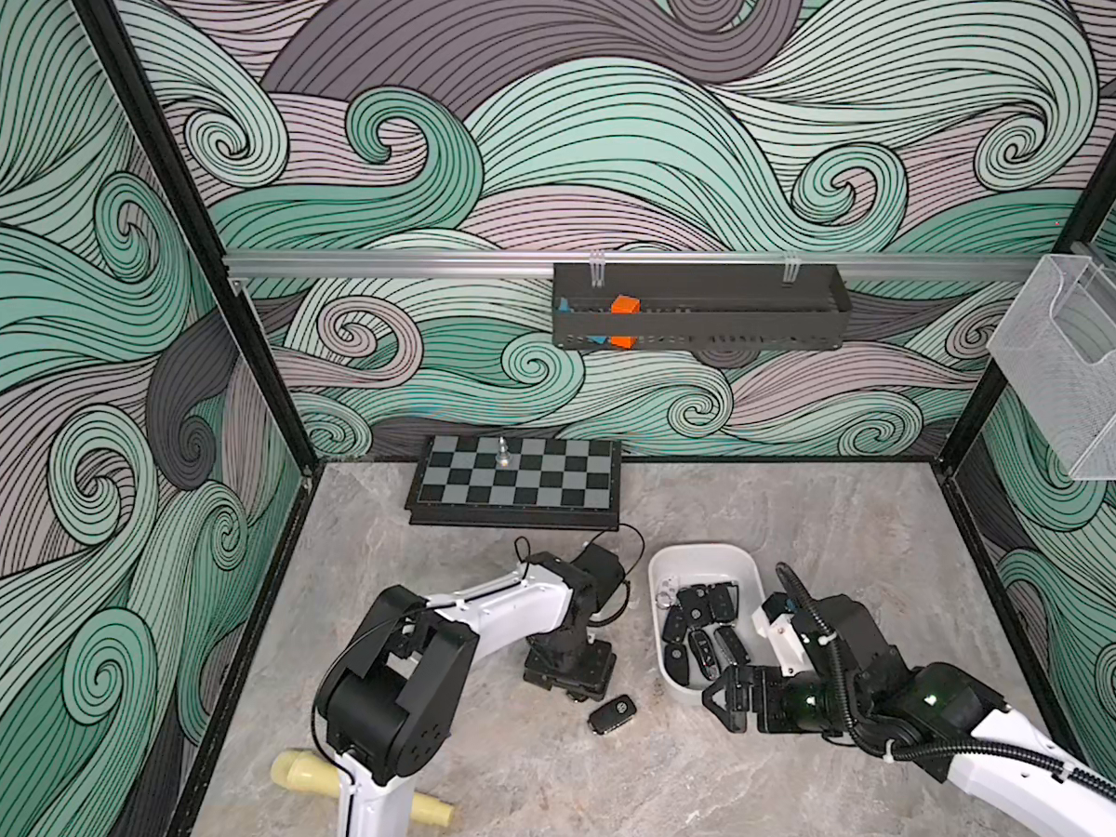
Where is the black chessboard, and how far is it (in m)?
(459, 481), 1.159 m
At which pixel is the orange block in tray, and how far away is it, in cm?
(621, 304), 88.6 cm
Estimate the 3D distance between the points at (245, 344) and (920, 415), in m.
1.145
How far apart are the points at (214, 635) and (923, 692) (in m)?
0.934
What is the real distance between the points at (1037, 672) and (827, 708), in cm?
59.1
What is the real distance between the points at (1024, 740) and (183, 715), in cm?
97.7
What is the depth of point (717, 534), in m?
1.137
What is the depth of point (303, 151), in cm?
86.4
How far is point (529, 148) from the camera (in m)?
0.871
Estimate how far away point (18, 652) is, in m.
0.655
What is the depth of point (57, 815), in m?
0.699
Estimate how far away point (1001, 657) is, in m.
0.986
